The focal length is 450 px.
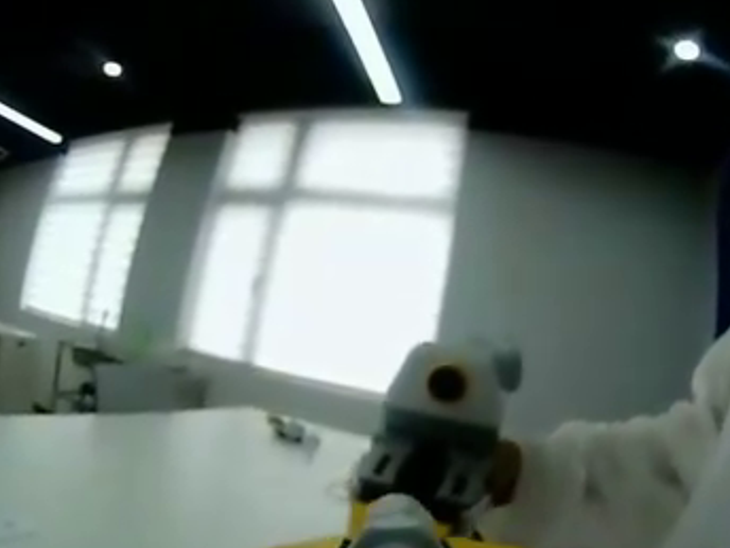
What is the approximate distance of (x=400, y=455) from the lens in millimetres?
257

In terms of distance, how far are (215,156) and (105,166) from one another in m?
1.29

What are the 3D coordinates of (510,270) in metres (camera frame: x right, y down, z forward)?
(0.788, -0.029, 2.367)

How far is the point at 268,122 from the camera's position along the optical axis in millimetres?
3095

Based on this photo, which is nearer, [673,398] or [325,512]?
[325,512]

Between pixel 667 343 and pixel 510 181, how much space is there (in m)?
1.27

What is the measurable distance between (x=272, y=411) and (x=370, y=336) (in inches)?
29.64

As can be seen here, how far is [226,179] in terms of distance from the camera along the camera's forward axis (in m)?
3.08

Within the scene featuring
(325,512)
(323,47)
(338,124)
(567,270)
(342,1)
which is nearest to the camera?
(325,512)

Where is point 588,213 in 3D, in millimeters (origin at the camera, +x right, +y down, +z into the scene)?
(1249, -374, 2309)

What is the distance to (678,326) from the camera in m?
2.01

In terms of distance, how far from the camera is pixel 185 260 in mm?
2991

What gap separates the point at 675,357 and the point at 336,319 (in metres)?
1.95

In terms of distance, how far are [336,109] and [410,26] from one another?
2.788 feet

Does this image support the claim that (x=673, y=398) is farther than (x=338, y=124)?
No

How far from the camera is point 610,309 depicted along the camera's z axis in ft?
7.07

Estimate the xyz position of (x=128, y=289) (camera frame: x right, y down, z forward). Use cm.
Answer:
(-179.8, 7.0, 309.1)

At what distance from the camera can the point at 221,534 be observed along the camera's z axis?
65.8 cm

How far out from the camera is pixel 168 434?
1.26 metres

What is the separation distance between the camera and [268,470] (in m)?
1.12

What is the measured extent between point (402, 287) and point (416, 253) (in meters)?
0.21

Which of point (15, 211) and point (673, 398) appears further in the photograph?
point (15, 211)

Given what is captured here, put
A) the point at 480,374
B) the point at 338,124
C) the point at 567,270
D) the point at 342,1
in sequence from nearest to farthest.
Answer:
the point at 480,374, the point at 342,1, the point at 567,270, the point at 338,124
